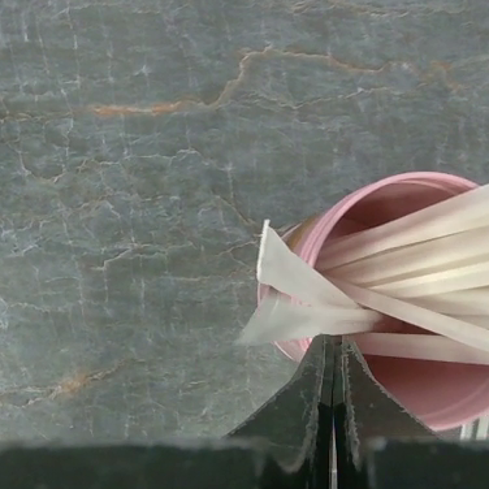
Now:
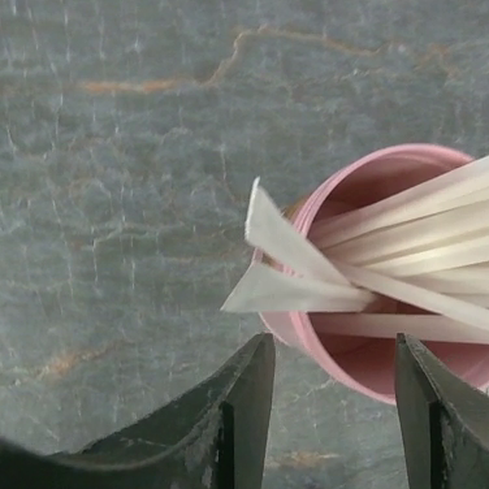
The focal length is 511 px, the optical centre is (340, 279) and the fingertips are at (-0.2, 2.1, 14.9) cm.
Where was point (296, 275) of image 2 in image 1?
[305, 304]
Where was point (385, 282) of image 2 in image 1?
[390, 303]
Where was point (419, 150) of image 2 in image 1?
[425, 176]
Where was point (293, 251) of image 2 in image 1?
[301, 283]
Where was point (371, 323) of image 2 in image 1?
[376, 342]
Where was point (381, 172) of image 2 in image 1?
[388, 195]
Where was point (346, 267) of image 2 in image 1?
[352, 287]
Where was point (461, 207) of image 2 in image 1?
[465, 231]
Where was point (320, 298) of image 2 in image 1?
[327, 322]
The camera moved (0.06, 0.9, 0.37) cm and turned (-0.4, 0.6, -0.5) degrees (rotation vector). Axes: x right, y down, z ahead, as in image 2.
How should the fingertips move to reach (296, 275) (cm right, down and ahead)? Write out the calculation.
Same point in image 1: (305, 304)
Lens distortion: small
Corrected for the turn = (305, 304) rotated by (0.4, -0.6, 0.5) degrees = (299, 300)
Shift in y = 300 - 275 = 25 px
Pixels from centre = 300 - 279 = 21 px
Depth = (focal length * move down - pixels from centre * move ahead) / shift = (511 * 0.9 - 21 * 0.37) / 25 = (459.9 - 7.77) / 25 = 452.13 / 25 = 18.1 cm
Right of the camera = (x - centre x) * depth / focal length = (296 - 340) * 18.1 / 511 = -1.6 cm
Down from the camera = (y - centre y) * depth / focal length = (275 - 279) * 18.1 / 511 = -0.1 cm
Offset = (right, down, depth) - fingertips = (-1.6, -0.1, 18.1) - (-0.2, 2.1, 14.9) = (-1.4, -2.2, 3.2) cm
Is that point where the fingertips would close? no
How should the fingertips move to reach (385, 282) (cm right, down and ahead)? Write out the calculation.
Same point in image 1: (390, 303)
Lens distortion: small
Corrected for the turn = (390, 303) rotated by (0.4, -0.6, 0.5) degrees = (384, 300)
Shift in y = 300 - 282 = 18 px
Pixels from centre = 300 - 279 = 21 px
Depth = (focal length * move down - pixels from centre * move ahead) / shift = (511 * 0.9 - 21 * 0.37) / 18 = (459.9 - 7.77) / 18 = 452.13 / 18 = 25.1 cm
Right of the camera = (x - centre x) * depth / focal length = (385 - 340) * 25.1 / 511 = 2.2 cm
Down from the camera = (y - centre y) * depth / focal length = (282 - 279) * 25.1 / 511 = 0.1 cm
Offset = (right, down, depth) - fingertips = (2.2, 0.1, 25.1) - (-0.2, 2.1, 14.9) = (2.4, -2.0, 10.2) cm
Is that point where the fingertips would close? no
